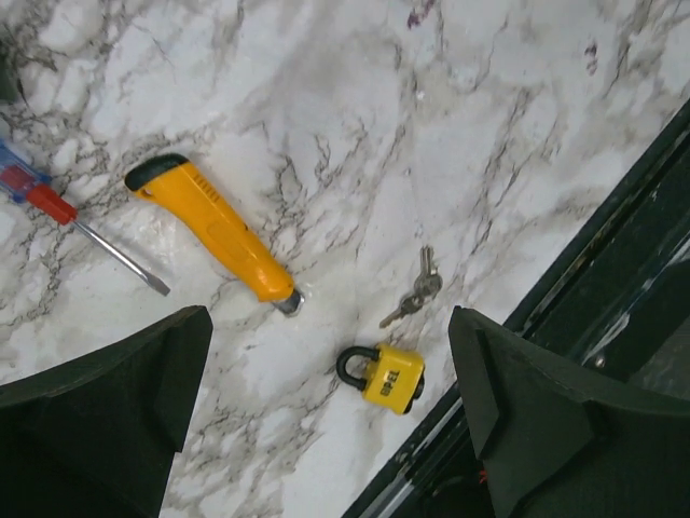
- In this picture, how far from the camera is the padlock, in centimeters?
- 32.3 centimetres
- What's the minimum gripper opening that fits around the padlock, in centimeters?
- 4.6 centimetres
- Which is more close to camera, the key at [429, 283] or the blue screwdriver?
- the blue screwdriver
- From this vantage point, how far off is the orange utility knife, in centimeters?
- 25.3 centimetres
